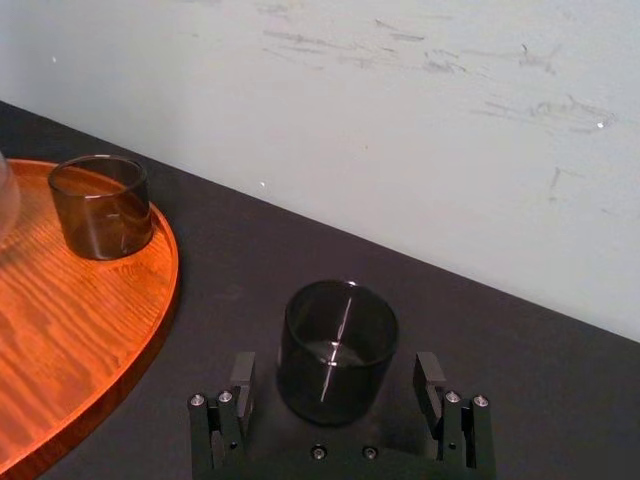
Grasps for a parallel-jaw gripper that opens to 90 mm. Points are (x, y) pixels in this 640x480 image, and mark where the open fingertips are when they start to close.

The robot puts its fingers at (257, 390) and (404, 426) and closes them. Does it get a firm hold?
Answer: No

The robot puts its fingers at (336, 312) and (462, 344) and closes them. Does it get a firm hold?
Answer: No

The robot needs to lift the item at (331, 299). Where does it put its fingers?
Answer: [[266, 331], [403, 371]]

